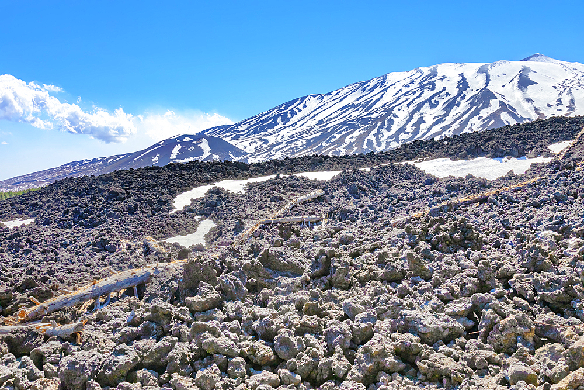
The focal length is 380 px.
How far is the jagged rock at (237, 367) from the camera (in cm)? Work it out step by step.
Endpoints: (236, 356), (236, 378)
Actual span ≈ 27.3 cm
Span in pixels = 378 - 356 = 22 px
Distance from the camera = focal length * actual span / span in pixels = 380 * 27.3 / 22 = 471.5 cm
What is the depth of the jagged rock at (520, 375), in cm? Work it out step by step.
Endpoints: (507, 374), (537, 374)
Actual span ≈ 31.5 cm
Span in pixels = 537 - 507 = 30 px
Distance from the camera = focal length * actual span / span in pixels = 380 * 31.5 / 30 = 399.0 cm
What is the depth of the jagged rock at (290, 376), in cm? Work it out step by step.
Endpoints: (277, 371), (300, 382)
Actual span ≈ 31.5 cm
Span in pixels = sqrt((300 - 277)^2 + (382 - 371)^2) = 25 px
Distance from the camera = focal length * actual span / span in pixels = 380 * 31.5 / 25 = 478.8 cm
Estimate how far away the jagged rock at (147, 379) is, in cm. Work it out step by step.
Endpoints: (136, 378), (157, 378)
Actual span ≈ 26.8 cm
Span in pixels = 157 - 136 = 21 px
Distance from the camera = focal length * actual span / span in pixels = 380 * 26.8 / 21 = 485.0 cm
